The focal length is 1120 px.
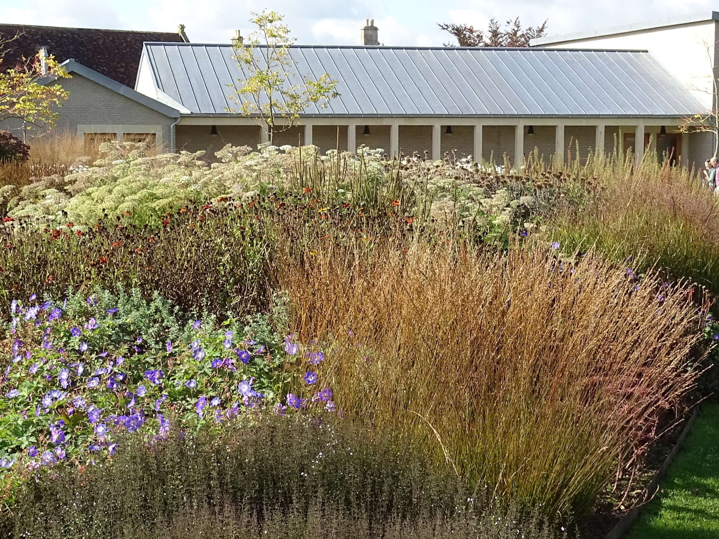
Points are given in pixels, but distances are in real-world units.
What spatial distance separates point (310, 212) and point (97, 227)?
1.65 meters

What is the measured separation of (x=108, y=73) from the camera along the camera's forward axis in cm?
4542

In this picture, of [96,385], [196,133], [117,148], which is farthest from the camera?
[196,133]

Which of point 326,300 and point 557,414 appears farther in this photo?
point 326,300

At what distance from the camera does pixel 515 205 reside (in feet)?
32.6

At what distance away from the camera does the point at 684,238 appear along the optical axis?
30.6ft

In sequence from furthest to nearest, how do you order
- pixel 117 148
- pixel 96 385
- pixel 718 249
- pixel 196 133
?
pixel 196 133
pixel 117 148
pixel 718 249
pixel 96 385

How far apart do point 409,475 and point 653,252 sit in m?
5.20

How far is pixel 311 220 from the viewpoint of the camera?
8.31 metres

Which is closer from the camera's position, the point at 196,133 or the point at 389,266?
the point at 389,266

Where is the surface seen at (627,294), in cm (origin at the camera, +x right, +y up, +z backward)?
(158, -15, -662)

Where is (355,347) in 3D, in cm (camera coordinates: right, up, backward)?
(-2, -37, -528)

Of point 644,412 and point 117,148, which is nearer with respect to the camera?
point 644,412

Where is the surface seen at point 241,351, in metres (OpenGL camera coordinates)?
(-0.58, -0.41, -5.50)

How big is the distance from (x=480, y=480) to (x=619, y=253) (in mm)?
4489

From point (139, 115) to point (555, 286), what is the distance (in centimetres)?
2530

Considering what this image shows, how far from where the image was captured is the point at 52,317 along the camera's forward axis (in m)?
5.94

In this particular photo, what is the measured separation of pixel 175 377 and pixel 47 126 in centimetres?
2518

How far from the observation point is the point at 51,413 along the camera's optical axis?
4.99 meters

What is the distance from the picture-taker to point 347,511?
4.03m

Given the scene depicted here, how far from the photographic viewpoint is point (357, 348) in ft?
17.3

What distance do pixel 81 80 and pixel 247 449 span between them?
26812 mm

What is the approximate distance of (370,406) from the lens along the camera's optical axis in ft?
15.9
